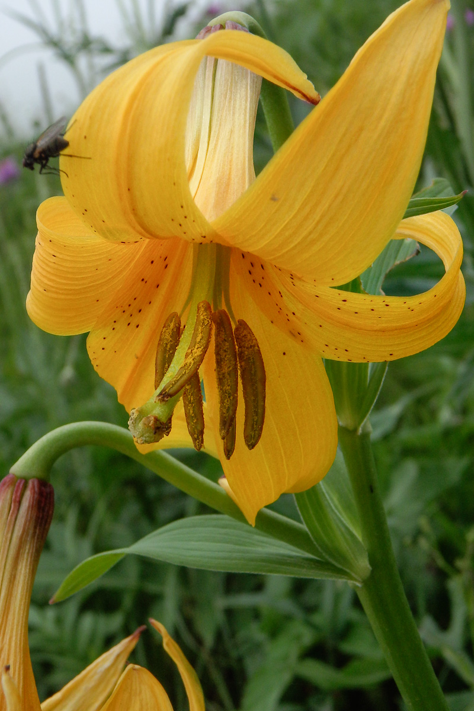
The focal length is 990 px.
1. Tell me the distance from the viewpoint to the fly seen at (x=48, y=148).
Around 13.6 centimetres.
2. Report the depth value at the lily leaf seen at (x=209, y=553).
About 17.9 centimetres from the camera.
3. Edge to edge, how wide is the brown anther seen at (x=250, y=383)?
I'd say 0.4 centimetres.
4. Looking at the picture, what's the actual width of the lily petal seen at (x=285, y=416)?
Close to 2.0 centimetres.
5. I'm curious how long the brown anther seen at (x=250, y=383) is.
Looks like 2.1 centimetres.
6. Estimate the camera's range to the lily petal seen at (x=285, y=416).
16.6 centimetres.
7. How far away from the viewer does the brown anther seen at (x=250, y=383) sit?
Its depth is about 16.2 centimetres.
